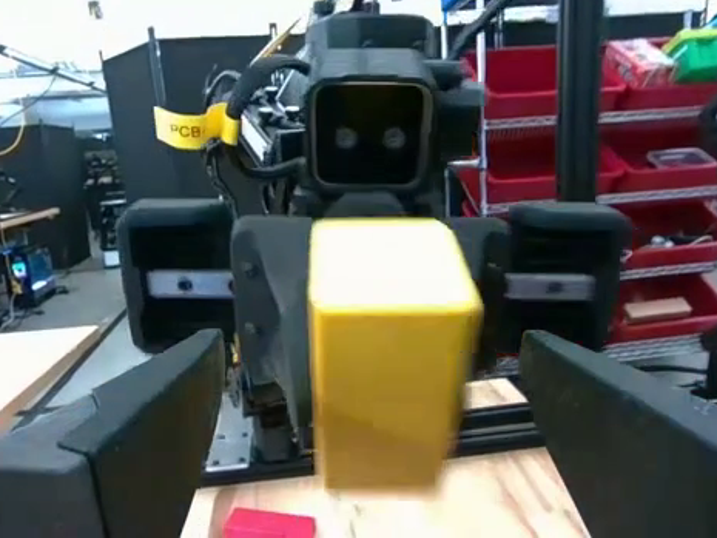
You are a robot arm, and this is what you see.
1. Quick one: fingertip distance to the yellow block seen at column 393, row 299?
1.6 cm
